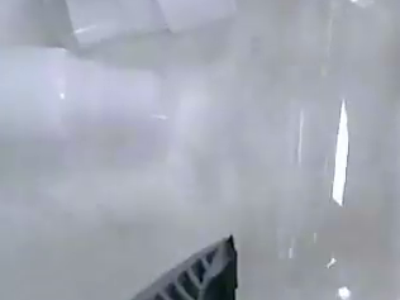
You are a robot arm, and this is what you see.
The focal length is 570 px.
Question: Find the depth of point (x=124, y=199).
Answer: 18.7 centimeters

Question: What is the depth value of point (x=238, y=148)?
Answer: 18.3 centimeters

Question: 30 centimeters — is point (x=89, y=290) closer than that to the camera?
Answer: yes

